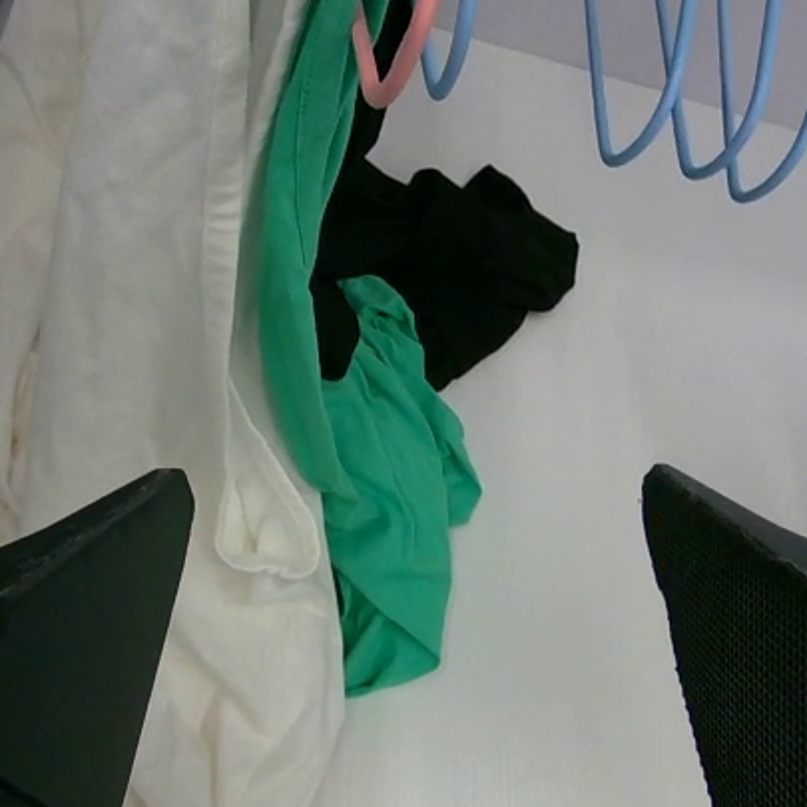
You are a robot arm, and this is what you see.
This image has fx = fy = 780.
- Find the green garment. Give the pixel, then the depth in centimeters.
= (385, 485), 39.3 centimetres
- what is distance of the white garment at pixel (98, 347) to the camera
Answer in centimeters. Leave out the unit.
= 24.1
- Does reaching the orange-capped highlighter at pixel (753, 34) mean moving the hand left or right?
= not in frame
